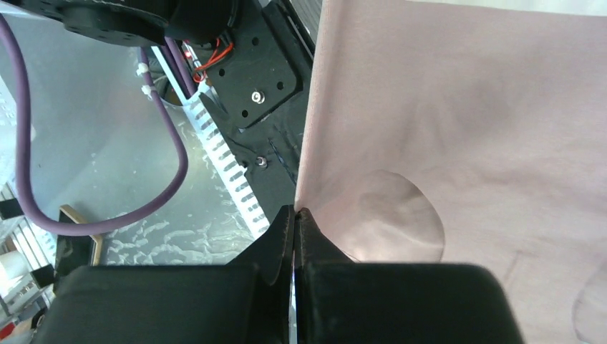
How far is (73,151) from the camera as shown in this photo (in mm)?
383

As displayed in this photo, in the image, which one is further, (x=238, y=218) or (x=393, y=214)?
(x=238, y=218)

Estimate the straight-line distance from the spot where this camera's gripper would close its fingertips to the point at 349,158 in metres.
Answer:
0.085

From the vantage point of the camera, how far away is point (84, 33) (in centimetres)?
16.3

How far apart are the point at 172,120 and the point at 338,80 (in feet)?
0.582

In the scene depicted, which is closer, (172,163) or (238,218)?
(238,218)

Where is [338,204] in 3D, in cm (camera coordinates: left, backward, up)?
(-2.8, -22.5, -2.1)

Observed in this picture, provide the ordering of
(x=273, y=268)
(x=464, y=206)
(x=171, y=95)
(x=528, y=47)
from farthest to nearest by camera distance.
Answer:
(x=171, y=95) → (x=464, y=206) → (x=528, y=47) → (x=273, y=268)

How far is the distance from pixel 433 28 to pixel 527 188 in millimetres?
114

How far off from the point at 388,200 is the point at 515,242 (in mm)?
83

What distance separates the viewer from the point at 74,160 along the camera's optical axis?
0.386m

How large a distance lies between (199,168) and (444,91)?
8.69 inches

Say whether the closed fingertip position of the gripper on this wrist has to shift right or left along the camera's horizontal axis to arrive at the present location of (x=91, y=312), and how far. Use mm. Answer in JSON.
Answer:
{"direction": "left", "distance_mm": 18}

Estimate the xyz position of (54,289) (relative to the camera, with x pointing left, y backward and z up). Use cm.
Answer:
(36.8, -45.8, -17.0)

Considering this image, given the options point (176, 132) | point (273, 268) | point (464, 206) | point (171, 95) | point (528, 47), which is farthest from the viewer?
point (171, 95)

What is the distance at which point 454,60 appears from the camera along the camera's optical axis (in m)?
0.190

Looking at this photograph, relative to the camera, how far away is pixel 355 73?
0.205 metres

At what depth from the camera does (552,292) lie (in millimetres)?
192

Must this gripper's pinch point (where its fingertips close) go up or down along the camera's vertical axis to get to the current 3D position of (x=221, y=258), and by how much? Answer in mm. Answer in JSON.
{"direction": "down", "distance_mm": 65}

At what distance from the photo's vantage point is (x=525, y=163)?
185 mm

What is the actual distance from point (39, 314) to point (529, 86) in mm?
727

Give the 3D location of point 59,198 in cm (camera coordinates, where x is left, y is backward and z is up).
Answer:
(32.8, -41.7, -3.0)

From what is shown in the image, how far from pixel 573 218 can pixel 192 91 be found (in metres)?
0.302

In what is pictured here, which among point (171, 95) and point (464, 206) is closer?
point (464, 206)

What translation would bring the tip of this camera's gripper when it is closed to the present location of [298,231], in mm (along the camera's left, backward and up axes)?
(-3, 40, -1)

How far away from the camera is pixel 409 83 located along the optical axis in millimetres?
201

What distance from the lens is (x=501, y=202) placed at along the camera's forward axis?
0.197 m
